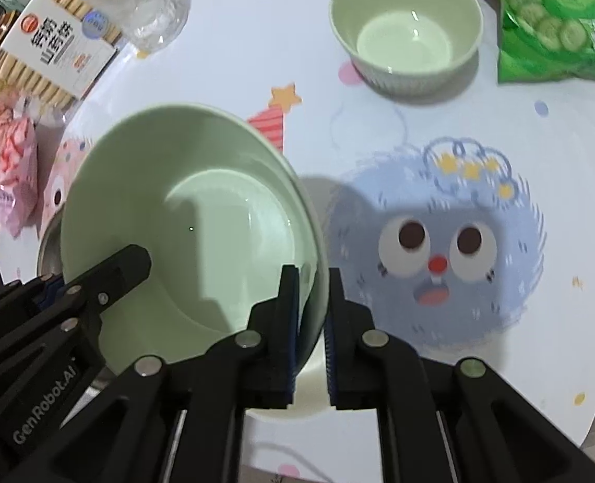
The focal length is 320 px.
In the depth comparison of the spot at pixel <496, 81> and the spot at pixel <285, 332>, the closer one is the spot at pixel <285, 332>.
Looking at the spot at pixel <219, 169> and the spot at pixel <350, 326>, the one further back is the spot at pixel <219, 169>.
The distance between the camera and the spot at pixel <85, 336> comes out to 8.6 centimetres.
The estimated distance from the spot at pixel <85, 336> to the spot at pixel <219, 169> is 9.8 centimetres.
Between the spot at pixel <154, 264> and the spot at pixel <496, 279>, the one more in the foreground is the spot at pixel <154, 264>.
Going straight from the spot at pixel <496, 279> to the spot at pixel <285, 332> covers 19.5 centimetres.
